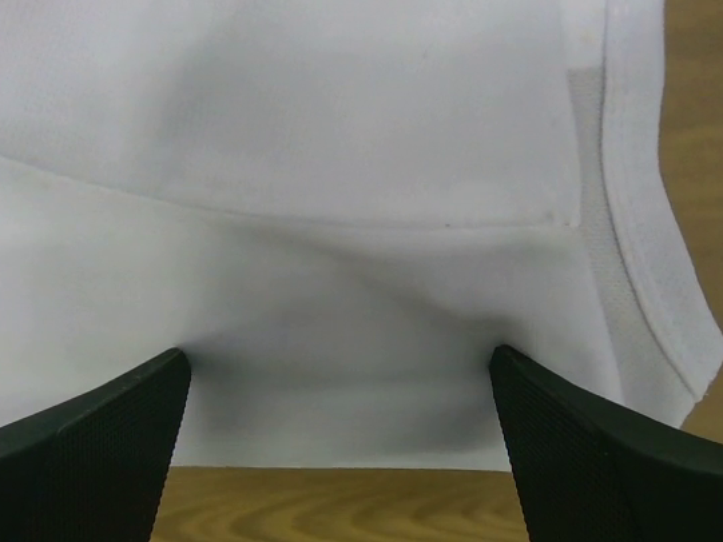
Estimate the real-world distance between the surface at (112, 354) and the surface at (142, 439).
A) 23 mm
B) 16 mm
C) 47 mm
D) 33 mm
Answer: C
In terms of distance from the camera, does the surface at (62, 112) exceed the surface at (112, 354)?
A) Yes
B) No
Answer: B
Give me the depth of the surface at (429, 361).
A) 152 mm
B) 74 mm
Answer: A
